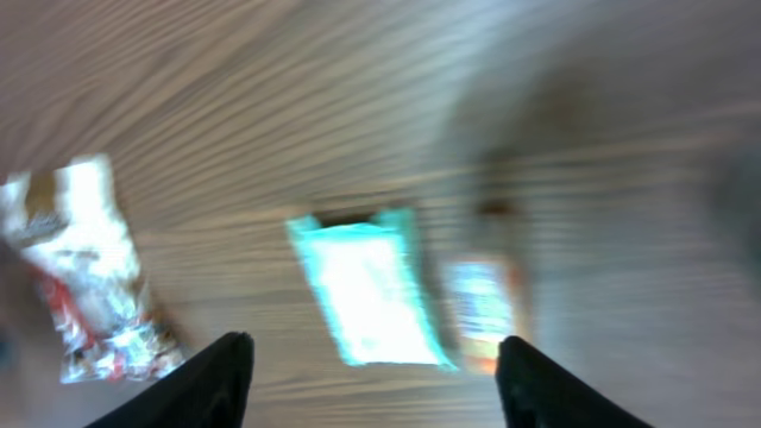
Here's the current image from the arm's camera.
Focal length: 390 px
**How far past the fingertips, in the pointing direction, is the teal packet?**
13.4 cm.

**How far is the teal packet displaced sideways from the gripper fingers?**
Left by 1.1 cm.

